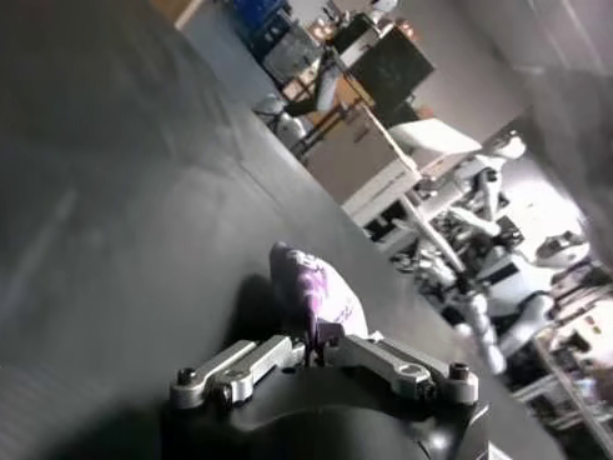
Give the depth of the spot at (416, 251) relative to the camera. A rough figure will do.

The spot at (416, 251) sits about 243 centimetres away.

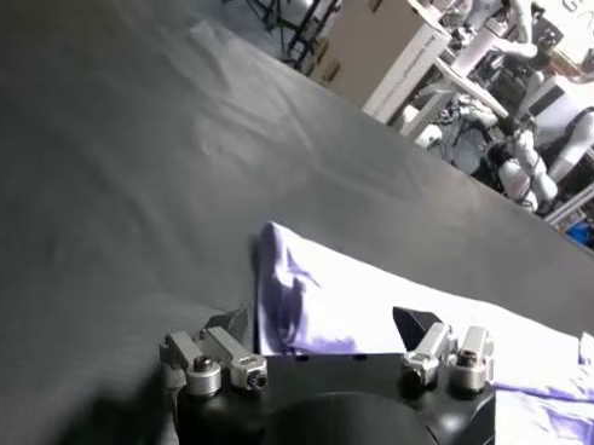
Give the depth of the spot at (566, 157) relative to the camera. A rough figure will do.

The spot at (566, 157) sits about 179 centimetres away.

